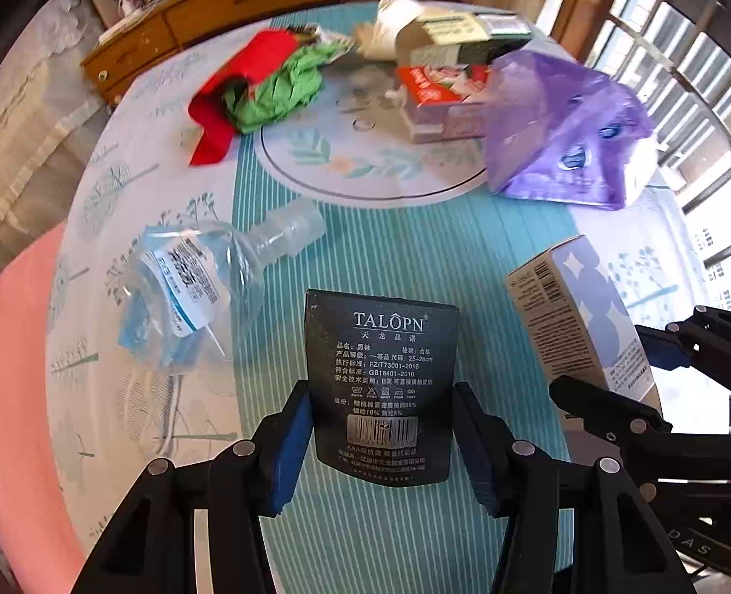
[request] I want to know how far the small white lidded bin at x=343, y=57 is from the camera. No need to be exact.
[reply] This photo doesn't show any small white lidded bin.
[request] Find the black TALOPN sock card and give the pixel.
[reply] x=381, y=372
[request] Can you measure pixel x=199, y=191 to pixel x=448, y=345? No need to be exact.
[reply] Just about 8 inches.
